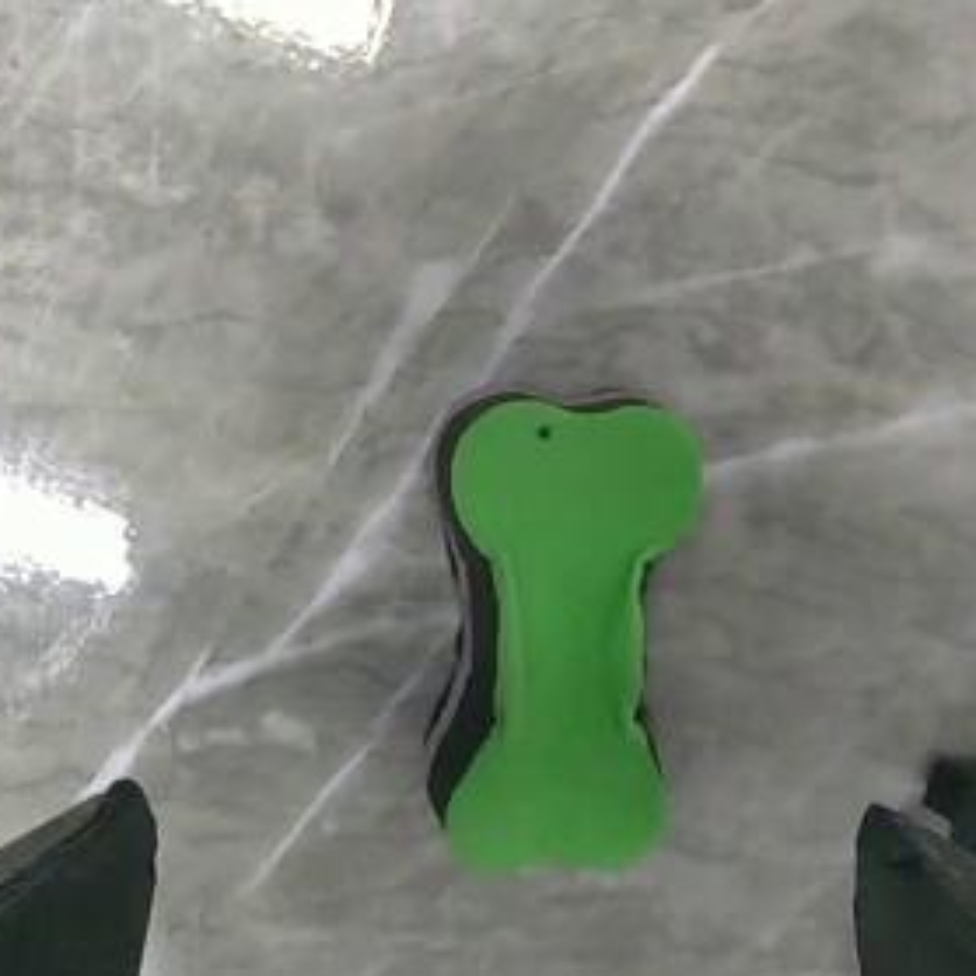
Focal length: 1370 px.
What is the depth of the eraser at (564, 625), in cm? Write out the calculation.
Physical span ≈ 7.2 cm
Edge pixels: (564, 404), (564, 865)
Apparent span = 865 - 404 = 461 px
Distance = focal length * physical span / apparent span = 1370 * 7.2 / 461 = 21.4 cm
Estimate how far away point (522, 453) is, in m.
0.193
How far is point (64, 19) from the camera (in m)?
0.184
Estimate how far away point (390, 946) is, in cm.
24.0
